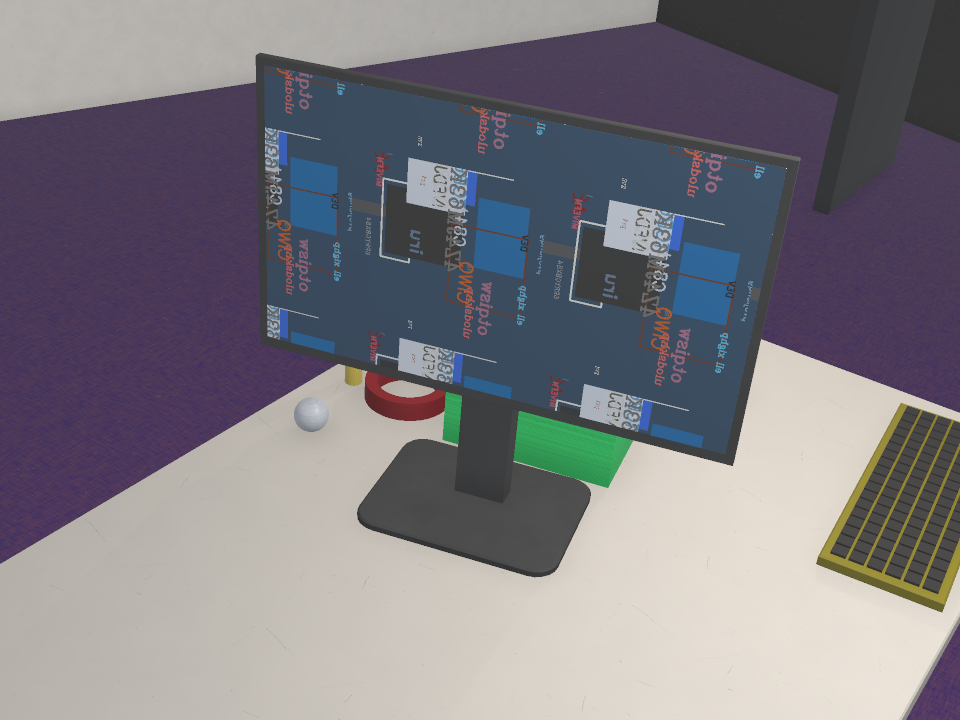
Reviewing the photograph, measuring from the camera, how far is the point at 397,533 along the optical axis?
1.294 metres

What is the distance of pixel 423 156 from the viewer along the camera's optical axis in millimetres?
1171

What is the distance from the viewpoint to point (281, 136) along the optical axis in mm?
1214

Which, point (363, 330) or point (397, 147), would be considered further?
point (363, 330)

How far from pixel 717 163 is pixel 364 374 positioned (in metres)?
0.626

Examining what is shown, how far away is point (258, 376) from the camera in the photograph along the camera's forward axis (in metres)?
3.033

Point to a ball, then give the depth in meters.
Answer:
[311, 414], 1.425 meters

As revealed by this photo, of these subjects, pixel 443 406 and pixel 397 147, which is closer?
pixel 397 147

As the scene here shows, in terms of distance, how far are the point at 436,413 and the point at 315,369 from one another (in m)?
1.622

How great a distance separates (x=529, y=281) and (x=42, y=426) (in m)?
1.904

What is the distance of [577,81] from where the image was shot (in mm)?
5107

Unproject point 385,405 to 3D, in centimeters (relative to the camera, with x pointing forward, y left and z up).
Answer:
(148.0, 11.1, -5.3)

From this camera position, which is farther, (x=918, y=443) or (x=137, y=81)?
(x=137, y=81)

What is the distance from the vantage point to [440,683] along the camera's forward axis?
113.0cm

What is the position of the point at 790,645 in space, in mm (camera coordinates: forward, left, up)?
(1206, -297, -273)

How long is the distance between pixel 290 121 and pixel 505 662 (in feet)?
1.792

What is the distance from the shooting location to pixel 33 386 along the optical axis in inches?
115.09

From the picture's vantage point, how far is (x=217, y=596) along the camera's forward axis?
1204 millimetres
